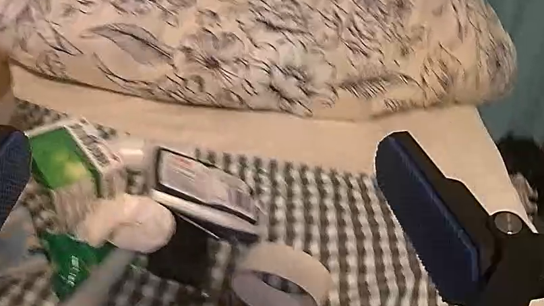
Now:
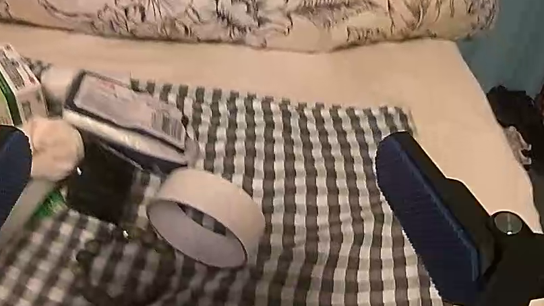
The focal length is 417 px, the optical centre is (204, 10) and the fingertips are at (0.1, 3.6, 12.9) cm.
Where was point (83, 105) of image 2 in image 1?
[169, 185]
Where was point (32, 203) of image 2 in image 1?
[115, 269]
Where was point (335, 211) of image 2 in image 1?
[381, 269]
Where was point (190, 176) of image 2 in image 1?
[269, 249]
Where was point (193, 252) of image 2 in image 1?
out of view
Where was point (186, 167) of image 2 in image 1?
[260, 237]
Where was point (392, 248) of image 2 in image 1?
[427, 300]
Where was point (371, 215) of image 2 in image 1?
[410, 273]
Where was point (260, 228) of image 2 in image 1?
[326, 288]
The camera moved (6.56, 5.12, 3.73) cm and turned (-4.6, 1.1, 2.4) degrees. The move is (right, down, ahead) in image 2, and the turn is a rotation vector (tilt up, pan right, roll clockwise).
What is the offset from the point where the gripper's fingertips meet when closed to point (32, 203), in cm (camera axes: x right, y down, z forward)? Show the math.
Same point in image 1: (115, 269)
Lens distortion: too large to triangulate
Estimated depth ≈ 29.3 cm
Right of the camera ≈ -14.1 cm
Down from the camera ≈ 15.8 cm
Offset = (right, down, depth) - fingertips = (-14.1, 15.8, 29.3) - (0.1, 3.6, 12.9) = (-14.2, 12.2, 16.4) cm
Is that point where the fingertips would close? no
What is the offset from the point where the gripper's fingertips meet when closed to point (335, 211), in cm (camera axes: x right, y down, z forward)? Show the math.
Same point in image 1: (381, 269)
Lens distortion: too large to triangulate
Estimated depth ≈ 30.4 cm
Right of the camera ≈ 10.8 cm
Down from the camera ≈ 16.6 cm
Offset = (right, down, depth) - fingertips = (10.8, 16.6, 30.4) - (0.1, 3.6, 12.9) = (10.7, 13.0, 17.5) cm
Is that point where the fingertips would close? no
